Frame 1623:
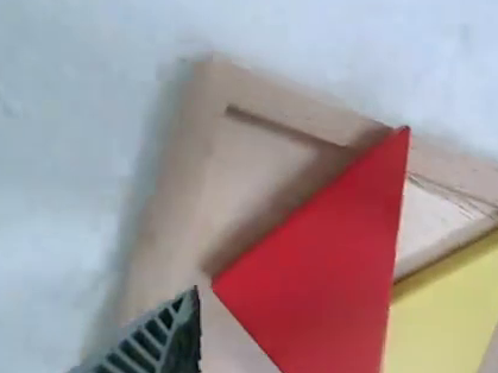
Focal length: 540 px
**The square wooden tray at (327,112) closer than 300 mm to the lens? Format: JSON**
{"value": true}

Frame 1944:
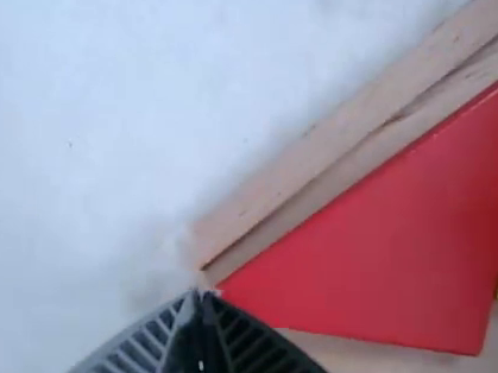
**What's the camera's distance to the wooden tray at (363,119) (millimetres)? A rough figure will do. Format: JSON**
{"value_mm": 132}

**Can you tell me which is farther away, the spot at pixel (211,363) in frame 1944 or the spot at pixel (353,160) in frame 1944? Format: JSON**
{"value": "spot at pixel (353,160) in frame 1944"}

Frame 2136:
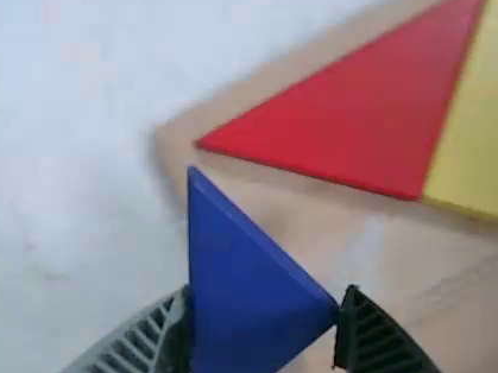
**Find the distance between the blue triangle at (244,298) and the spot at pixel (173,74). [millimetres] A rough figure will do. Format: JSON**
{"value_mm": 91}

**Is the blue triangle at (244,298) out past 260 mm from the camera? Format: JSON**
{"value": false}

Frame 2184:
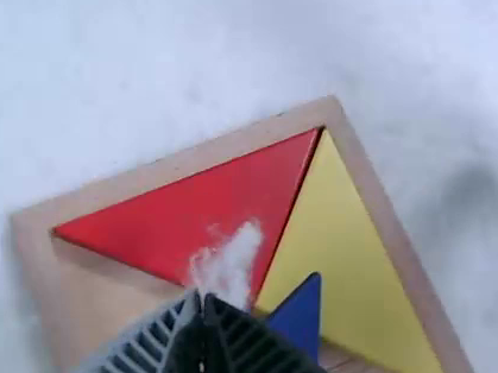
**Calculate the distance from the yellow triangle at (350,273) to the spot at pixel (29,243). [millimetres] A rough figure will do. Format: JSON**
{"value_mm": 109}

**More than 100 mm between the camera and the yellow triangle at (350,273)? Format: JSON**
{"value": true}

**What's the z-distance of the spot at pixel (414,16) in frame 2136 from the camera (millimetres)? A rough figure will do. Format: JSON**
{"value_mm": 170}

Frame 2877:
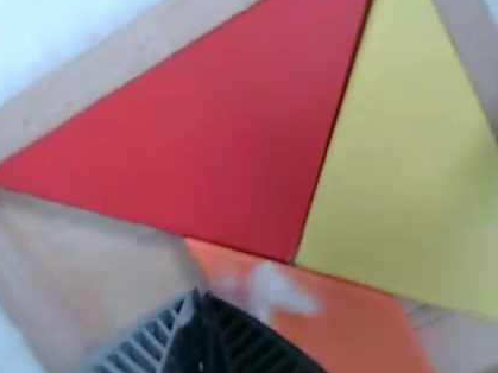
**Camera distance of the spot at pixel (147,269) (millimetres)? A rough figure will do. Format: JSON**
{"value_mm": 126}

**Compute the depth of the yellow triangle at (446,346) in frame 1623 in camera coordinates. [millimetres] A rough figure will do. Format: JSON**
{"value_mm": 172}

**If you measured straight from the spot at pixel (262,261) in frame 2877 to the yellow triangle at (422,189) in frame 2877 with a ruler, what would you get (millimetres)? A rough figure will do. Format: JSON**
{"value_mm": 39}

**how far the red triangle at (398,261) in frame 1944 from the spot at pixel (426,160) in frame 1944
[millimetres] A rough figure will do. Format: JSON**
{"value_mm": 25}

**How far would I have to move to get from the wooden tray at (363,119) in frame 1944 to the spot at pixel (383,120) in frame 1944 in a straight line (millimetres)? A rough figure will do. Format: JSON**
{"value_mm": 4}

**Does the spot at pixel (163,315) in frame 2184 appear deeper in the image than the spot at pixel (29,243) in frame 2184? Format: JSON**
{"value": false}

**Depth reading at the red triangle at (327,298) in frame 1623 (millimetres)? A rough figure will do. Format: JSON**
{"value_mm": 151}

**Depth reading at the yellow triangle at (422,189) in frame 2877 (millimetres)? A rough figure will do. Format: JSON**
{"value_mm": 121}

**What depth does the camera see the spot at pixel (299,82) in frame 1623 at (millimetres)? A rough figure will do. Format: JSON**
{"value_mm": 158}

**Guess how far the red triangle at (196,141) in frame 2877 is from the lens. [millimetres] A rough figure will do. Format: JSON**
{"value_mm": 118}

